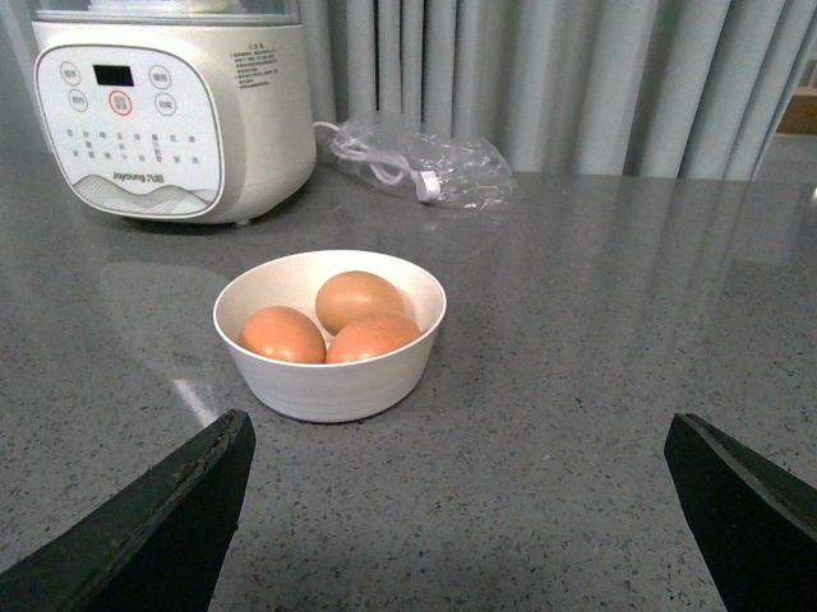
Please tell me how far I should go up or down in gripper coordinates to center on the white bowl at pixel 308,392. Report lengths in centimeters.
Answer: down by 7.6 cm
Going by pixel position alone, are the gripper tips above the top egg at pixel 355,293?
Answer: no
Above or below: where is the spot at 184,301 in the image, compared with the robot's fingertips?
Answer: above
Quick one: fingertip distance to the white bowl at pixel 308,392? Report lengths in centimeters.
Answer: 13.9 cm
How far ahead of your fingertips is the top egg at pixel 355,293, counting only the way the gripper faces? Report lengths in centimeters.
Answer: 17.3 cm
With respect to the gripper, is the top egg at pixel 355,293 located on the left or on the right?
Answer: left
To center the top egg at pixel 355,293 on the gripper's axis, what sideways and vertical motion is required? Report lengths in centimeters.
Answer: left by 3.8 cm, down by 6.3 cm
